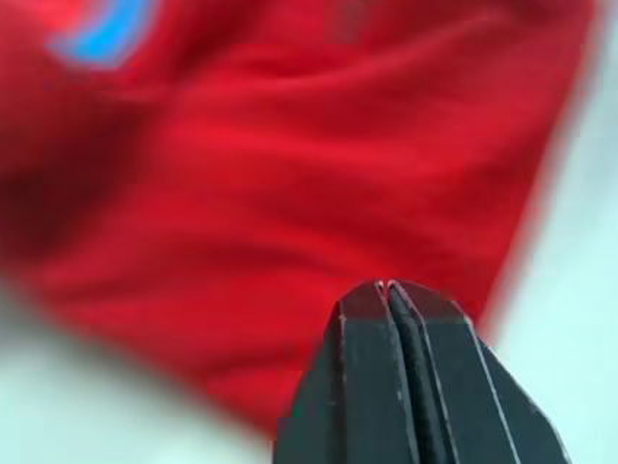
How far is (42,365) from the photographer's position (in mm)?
122

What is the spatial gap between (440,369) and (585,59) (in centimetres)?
21.4

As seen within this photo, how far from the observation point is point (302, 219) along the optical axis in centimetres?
14.9

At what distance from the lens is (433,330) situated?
0.231 feet

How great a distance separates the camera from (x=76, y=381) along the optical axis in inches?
4.77

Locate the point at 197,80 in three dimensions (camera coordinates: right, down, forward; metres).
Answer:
(-0.033, -0.044, 0.170)

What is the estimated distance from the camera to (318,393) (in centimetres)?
6.6

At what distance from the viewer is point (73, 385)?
12.1 cm

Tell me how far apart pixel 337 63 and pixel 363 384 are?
148 millimetres

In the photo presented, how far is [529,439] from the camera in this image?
6.0 cm

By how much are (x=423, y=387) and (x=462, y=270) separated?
0.095 meters

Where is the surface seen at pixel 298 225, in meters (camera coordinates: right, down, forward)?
(-0.003, -0.002, 0.147)

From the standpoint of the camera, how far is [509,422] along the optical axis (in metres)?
0.061

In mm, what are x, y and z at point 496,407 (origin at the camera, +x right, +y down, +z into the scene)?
(21, 19, 62)

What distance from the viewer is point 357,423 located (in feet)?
0.195
